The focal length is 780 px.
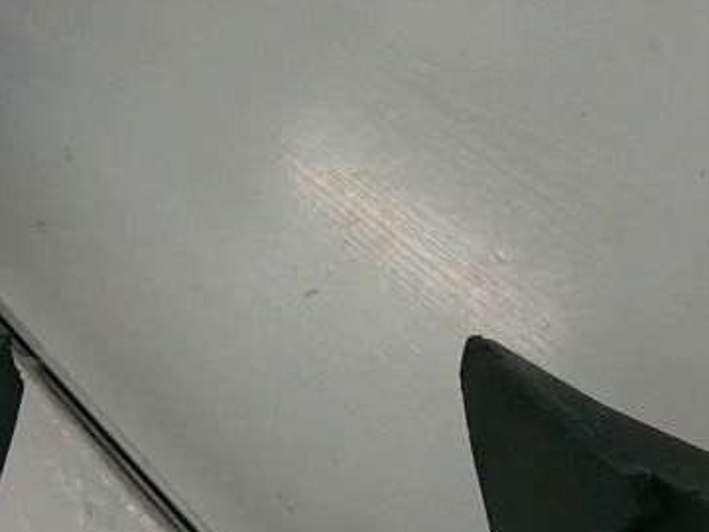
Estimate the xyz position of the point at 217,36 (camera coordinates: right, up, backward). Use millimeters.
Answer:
(-70, 118, -389)

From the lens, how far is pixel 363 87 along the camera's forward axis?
0.358m

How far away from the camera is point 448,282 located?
32.6 cm

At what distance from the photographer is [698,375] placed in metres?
0.293

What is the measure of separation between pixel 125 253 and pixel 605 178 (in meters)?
0.222

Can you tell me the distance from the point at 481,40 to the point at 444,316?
12.4 centimetres

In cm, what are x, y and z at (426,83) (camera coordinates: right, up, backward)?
(3.1, 8.1, -35.0)

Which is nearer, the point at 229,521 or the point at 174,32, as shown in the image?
the point at 229,521

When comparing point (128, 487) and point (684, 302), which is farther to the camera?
point (128, 487)

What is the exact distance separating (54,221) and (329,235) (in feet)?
0.505

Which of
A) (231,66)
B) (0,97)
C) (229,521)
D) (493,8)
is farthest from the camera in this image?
(0,97)

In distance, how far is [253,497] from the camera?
328 mm

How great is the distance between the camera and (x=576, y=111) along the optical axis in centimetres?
32.8

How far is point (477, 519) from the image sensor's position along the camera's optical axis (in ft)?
0.988

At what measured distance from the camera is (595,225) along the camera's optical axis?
0.315m

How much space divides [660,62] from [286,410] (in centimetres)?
20.9

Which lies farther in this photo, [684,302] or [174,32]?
[174,32]

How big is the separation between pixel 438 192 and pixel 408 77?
0.057 m

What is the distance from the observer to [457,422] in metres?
0.312

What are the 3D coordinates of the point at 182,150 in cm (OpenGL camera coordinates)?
(-8.6, 5.8, -37.9)

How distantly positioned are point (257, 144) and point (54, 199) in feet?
0.388

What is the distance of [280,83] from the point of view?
372 mm

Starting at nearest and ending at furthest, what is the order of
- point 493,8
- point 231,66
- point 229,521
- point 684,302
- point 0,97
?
point 684,302 < point 229,521 < point 493,8 < point 231,66 < point 0,97
